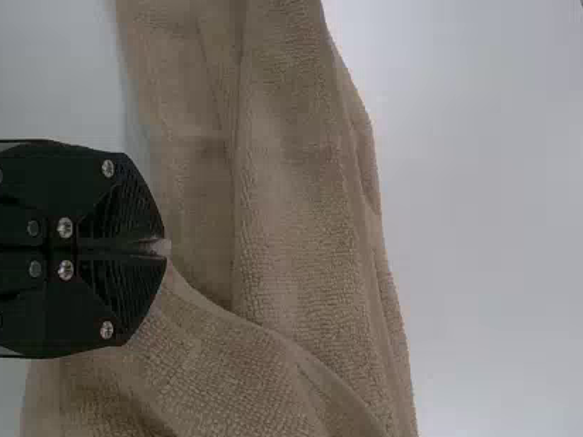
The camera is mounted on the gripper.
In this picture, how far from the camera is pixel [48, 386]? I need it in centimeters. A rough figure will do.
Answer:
22 centimeters
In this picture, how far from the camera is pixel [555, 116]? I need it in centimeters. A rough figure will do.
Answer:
45 centimeters
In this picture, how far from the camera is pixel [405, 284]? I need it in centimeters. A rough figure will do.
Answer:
32 centimeters
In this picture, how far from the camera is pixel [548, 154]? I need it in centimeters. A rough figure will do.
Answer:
42 centimeters
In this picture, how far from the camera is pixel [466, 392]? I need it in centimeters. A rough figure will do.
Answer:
31 centimeters
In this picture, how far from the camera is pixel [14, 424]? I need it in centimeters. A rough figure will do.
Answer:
22 centimeters
